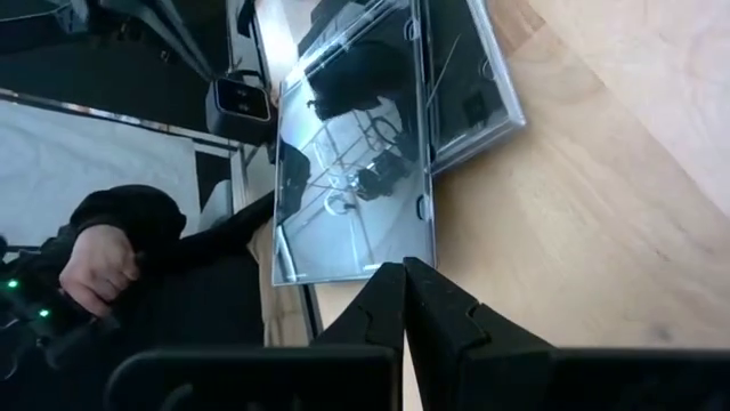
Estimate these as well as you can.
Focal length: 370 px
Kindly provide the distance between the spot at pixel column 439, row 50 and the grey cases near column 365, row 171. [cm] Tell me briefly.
I'd say 6.6 cm.
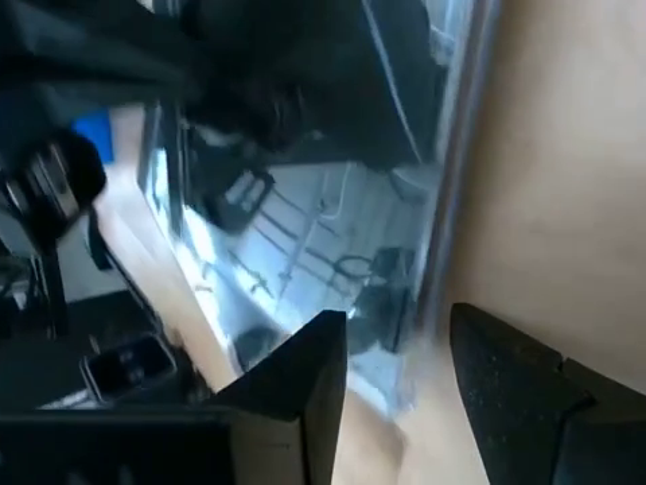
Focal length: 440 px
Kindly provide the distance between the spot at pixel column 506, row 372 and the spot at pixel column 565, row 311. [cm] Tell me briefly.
I'd say 1.9 cm.
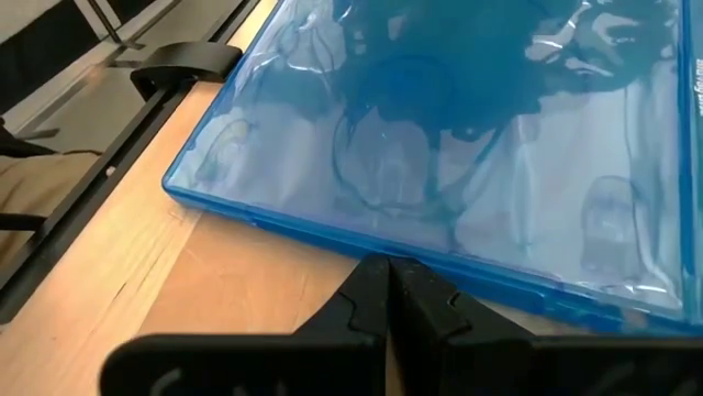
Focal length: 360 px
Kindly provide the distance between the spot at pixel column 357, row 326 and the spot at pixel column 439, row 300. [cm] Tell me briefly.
I'd say 1.9 cm.
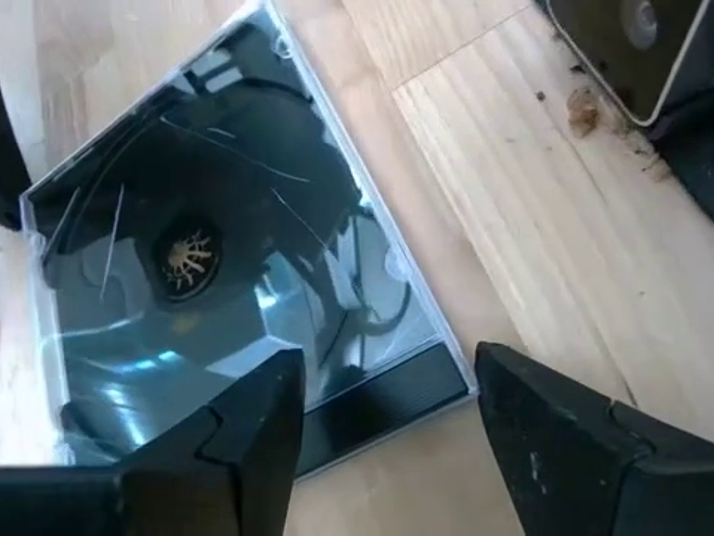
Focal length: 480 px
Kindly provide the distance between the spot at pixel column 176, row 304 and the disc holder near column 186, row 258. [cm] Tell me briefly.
I'd say 1.4 cm.
